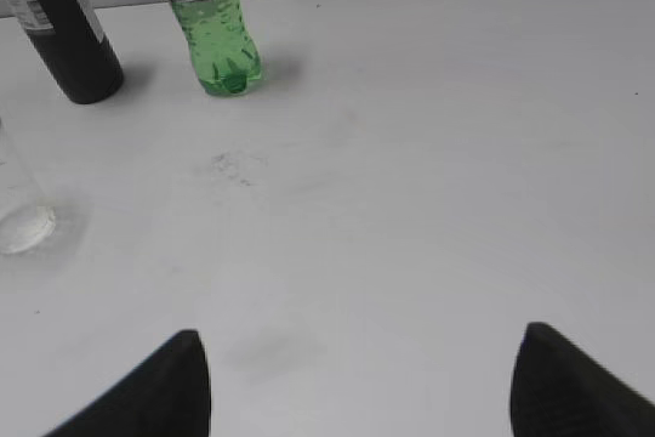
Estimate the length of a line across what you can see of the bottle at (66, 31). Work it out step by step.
Real span ~ 5.7 cm
Opposite edges: (37, 49), (95, 15)
Span in pixels = sqrt((95 - 37)**2 + (49 - 15)**2) = 67 px
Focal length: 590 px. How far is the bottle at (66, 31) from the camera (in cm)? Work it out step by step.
Distance = focal length * real span / span in pixels = 590 * 5.7 / 67 = 50.2 cm
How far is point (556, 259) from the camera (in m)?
0.402
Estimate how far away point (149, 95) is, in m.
0.564
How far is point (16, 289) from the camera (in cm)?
43.4
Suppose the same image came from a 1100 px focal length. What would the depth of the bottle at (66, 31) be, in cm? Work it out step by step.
Distance = focal length * real span / span in pixels = 1100 * 5.7 / 67 = 93.6 cm
